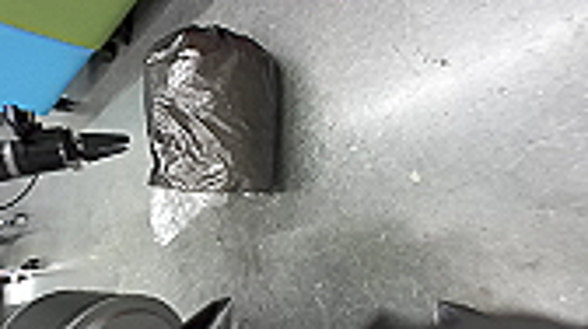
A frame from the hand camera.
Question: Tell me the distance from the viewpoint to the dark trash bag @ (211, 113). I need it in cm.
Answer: 52.2 cm

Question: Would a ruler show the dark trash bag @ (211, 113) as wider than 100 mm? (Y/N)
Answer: Y

